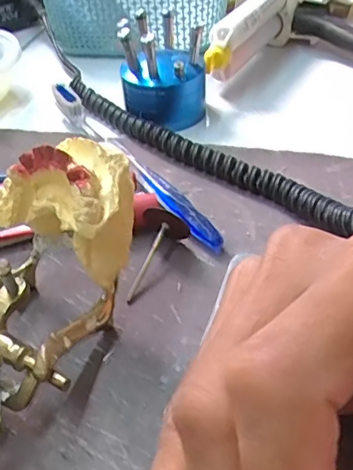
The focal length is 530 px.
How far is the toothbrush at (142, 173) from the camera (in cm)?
32.1
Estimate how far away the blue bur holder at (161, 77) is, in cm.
36.5
